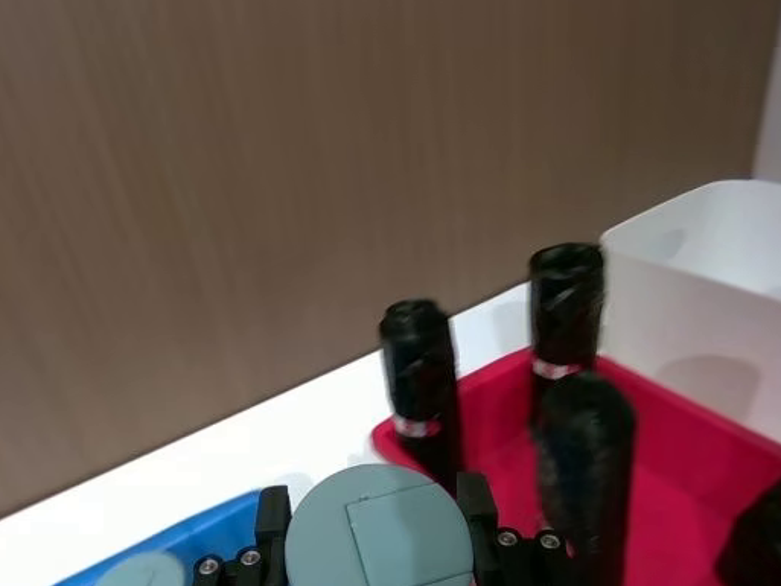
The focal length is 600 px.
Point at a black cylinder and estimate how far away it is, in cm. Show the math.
Location: (416, 338)
Endpoints: (392, 401), (455, 394)
Size in the image = sqrt((455 - 392)^2 + (401 - 394)^2) = 63 px
Real size: about 3.7 cm
Distance = focal length * real size / size in the image = 600 * 3.7 / 63 = 35.2 cm
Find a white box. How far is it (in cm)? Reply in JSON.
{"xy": [714, 311], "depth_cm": 40.9}
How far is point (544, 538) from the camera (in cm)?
15.4
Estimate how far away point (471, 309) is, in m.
0.650
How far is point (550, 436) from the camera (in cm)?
24.0
